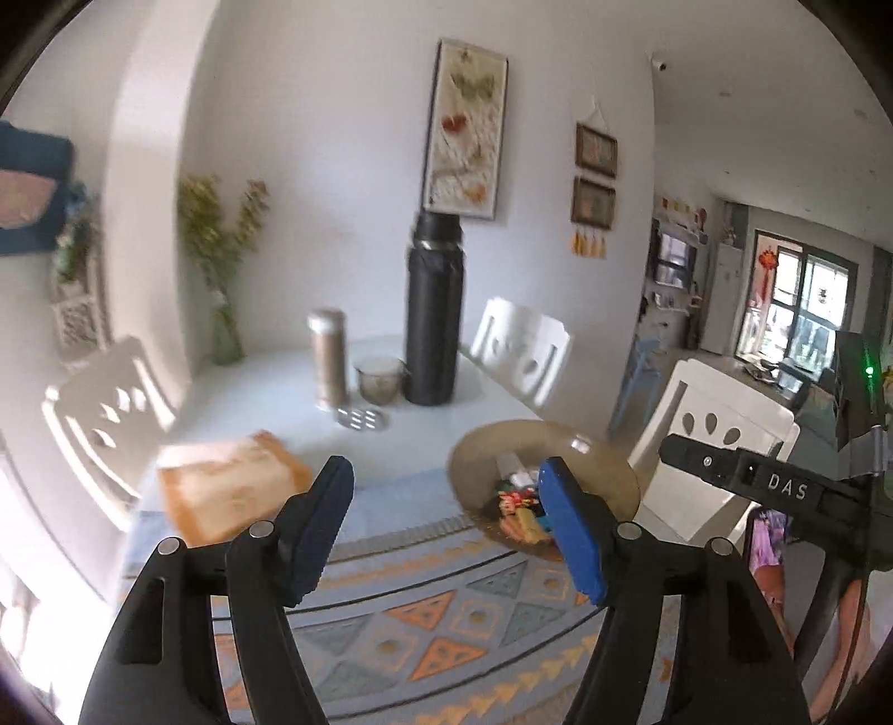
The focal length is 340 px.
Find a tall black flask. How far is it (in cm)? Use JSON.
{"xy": [435, 260], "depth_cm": 60.4}
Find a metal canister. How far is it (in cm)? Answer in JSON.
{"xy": [327, 323], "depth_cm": 60.9}
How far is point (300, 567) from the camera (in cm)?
7.5
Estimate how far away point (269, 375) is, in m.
0.808
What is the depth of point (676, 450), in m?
0.160
